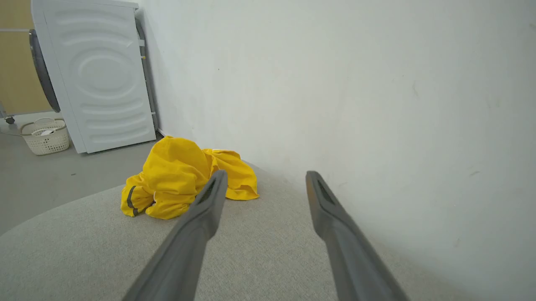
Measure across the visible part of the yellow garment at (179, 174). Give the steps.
Real size: about 20.7 cm
Edge pixels: (124, 187), (240, 160)
Apparent size = sqrt((240 - 124)^2 + (187 - 160)^2) = 119 px
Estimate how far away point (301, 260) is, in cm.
27.2
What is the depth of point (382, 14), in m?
0.329
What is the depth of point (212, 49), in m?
0.749
